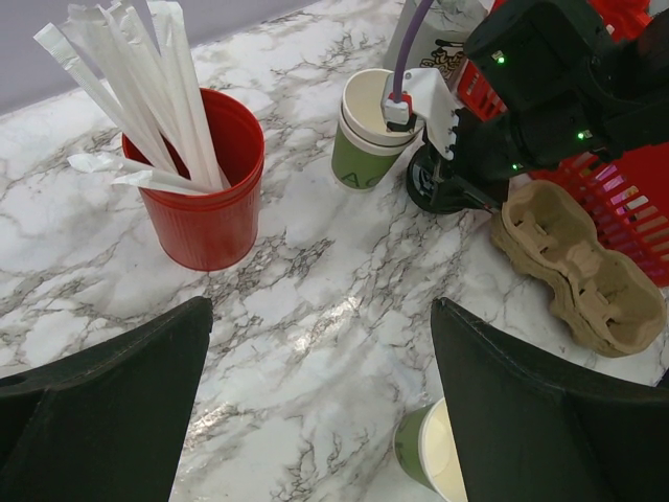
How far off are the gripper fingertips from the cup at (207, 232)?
0.230 meters from the fingertips.
